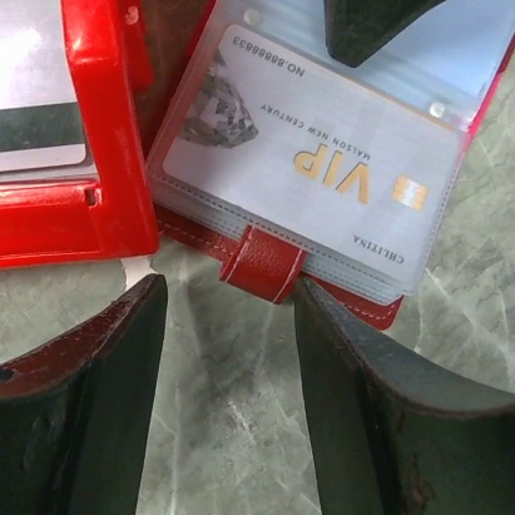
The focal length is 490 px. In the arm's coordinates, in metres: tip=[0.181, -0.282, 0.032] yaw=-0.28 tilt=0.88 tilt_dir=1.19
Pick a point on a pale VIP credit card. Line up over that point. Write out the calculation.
Pale VIP credit card: at (298, 148)
Going straight down, the gripper lands at: (236, 287)
Error right in the picture ~ 0.020 m
Error up in the picture ~ 0.043 m
Picture right, in the arm's axes = (cos(yaw), sin(yaw)) = (cos(-0.28), sin(-0.28)) = (0.961, -0.276)
Picture up, in the arm's axes = (-sin(yaw), cos(yaw)) = (0.276, 0.961)
Move = error right * picture right + error up * picture up = 0.020 * (0.961, -0.276) + 0.043 * (0.276, 0.961) = (0.031, 0.036) m
Target = tip + move = (0.181, -0.282) + (0.031, 0.036) = (0.212, -0.246) m
Length of the move = sqrt(0.031**2 + 0.036**2) = 0.048 m
Lined up already (within 0.02 m)? 0.048 >= 0.02, so no
